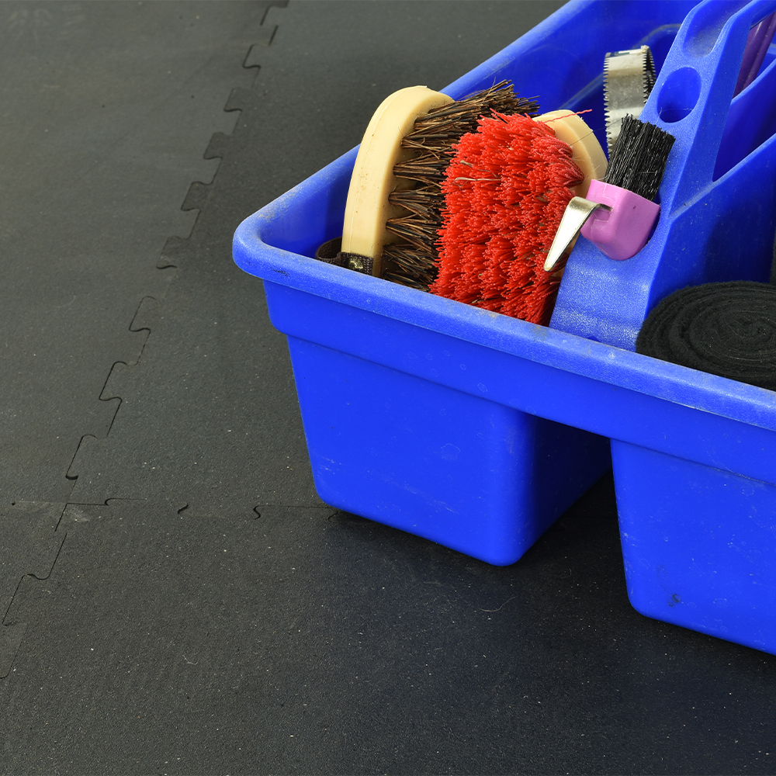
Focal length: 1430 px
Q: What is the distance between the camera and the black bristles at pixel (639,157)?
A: 886 mm
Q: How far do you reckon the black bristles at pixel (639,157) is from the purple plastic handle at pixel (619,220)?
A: 45 mm
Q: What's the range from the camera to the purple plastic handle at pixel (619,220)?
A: 873 mm
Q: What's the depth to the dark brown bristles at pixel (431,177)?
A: 983 mm
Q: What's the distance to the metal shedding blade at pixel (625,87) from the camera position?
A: 1135 mm
